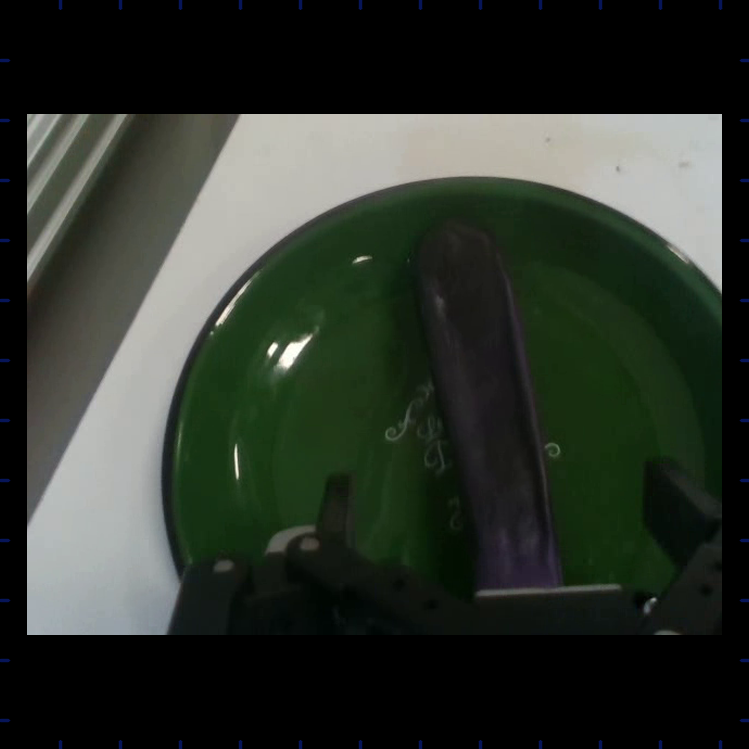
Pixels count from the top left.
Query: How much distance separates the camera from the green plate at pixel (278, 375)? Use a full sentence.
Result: The depth of the green plate at pixel (278, 375) is 27.8 cm.
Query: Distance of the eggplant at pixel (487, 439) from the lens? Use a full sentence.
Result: Looking through the camera, the eggplant at pixel (487, 439) is about 23.8 cm away.
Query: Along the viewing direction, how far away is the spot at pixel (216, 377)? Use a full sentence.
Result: The spot at pixel (216, 377) is at a depth of 25.9 cm.
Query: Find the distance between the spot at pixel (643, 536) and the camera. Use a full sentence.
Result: In camera coordinates, the spot at pixel (643, 536) has a depth of 24.4 cm.
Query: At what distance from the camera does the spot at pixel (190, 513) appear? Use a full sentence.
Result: From the viewpoint of this photo, the spot at pixel (190, 513) is 23.8 cm away.
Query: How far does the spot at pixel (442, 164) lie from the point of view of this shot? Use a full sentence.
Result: The spot at pixel (442, 164) has a depth from the camera of 32.0 cm.
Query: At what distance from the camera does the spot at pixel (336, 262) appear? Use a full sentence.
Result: The distance between the lens and the spot at pixel (336, 262) is 28.3 cm.
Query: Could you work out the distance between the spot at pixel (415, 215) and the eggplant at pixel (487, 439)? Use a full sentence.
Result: The estimated distance from the eggplant at pixel (487, 439) to the spot at pixel (415, 215) is 10.4 cm.
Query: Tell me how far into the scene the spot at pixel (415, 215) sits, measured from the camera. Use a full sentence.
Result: The spot at pixel (415, 215) has a depth from the camera of 28.1 cm.
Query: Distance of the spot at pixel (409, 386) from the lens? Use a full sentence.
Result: From the lens, the spot at pixel (409, 386) is about 27.6 cm away.
